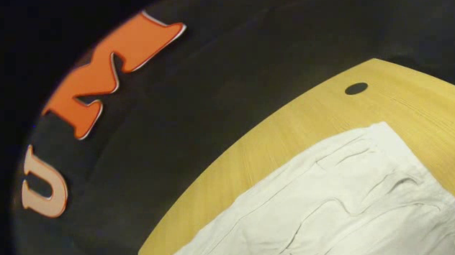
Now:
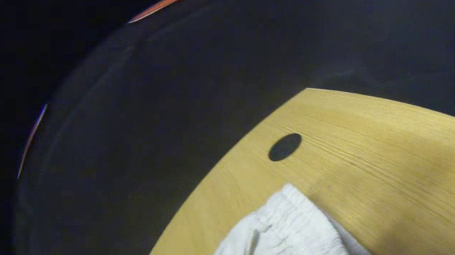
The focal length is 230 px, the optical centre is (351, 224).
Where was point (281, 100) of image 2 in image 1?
[357, 60]
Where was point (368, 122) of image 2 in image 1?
[423, 86]
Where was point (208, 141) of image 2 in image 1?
[295, 80]
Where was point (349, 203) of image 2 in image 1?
[402, 129]
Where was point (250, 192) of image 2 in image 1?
[330, 117]
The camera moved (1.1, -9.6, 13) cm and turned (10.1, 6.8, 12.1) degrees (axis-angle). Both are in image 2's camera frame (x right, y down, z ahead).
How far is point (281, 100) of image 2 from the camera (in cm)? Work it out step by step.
Same point in image 1: (357, 60)
Lens distortion: too large to triangulate
Estimated depth ~ 42.8 cm
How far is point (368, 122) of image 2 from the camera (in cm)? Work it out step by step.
Same point in image 1: (423, 86)
Lens distortion: too large to triangulate
Estimated depth ~ 29.4 cm
